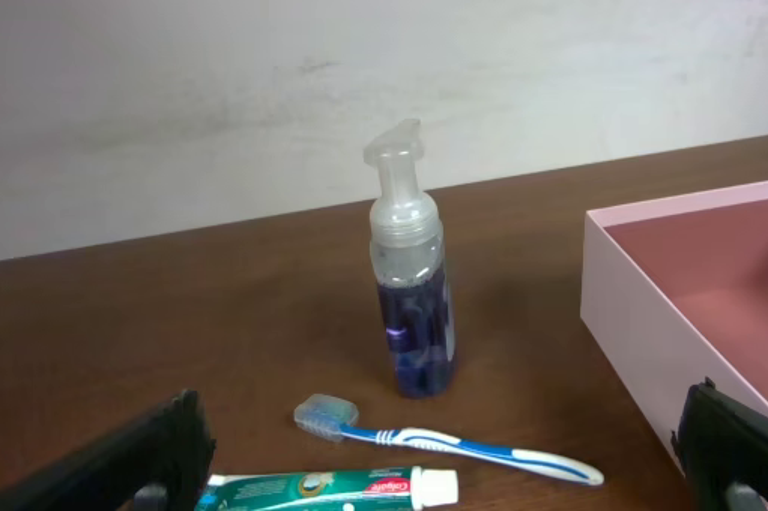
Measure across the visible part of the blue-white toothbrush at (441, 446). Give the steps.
Real size ≈ 18.5 cm
Opposite edges: (297, 409), (589, 485)
Apparent size = √((589 − 297)² + (485 − 409)²) = 302 px
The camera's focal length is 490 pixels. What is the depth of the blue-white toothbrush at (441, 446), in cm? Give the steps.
Distance = focal length × real size / apparent size = 490 × 18.5 / 302 = 30.0 cm
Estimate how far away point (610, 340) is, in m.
0.333
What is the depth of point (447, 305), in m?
0.306
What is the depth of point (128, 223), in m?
0.598
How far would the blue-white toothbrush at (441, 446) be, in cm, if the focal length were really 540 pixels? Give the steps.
Distance = focal length × real size / apparent size = 540 × 18.5 / 302 = 33.1 cm
